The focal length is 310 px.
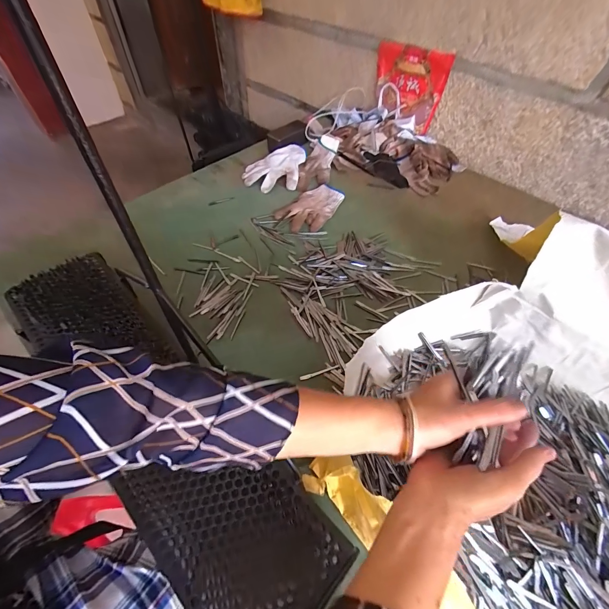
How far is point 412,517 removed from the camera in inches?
10.17

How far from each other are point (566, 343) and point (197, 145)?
1760 mm

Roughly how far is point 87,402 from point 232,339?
0.331 metres

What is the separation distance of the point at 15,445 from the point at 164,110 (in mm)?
2265

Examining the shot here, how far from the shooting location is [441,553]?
0.786 feet

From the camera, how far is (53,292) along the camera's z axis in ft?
1.606

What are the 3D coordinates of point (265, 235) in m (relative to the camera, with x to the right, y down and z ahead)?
(-0.089, -0.158, 0.703)

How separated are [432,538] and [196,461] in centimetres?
20.1

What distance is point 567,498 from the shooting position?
0.364 m

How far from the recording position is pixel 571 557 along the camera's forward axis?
349mm

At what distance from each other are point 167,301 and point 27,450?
6.61 inches

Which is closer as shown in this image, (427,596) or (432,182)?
(427,596)

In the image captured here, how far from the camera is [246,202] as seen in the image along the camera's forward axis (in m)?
0.758

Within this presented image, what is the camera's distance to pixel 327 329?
54.6 centimetres

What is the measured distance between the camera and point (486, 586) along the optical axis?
12.80 inches

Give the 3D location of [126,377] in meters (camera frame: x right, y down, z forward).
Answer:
(-0.130, 0.054, 0.225)

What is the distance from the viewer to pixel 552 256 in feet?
1.458

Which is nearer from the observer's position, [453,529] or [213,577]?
[453,529]

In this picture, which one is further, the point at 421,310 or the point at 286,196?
the point at 286,196

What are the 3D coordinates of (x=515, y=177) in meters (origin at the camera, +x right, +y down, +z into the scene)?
(0.569, -0.343, 0.828)

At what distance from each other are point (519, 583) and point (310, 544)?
23.2 centimetres

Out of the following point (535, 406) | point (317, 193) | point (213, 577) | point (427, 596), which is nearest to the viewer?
point (427, 596)

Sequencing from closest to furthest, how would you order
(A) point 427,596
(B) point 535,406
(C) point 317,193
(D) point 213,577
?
(A) point 427,596 → (D) point 213,577 → (B) point 535,406 → (C) point 317,193
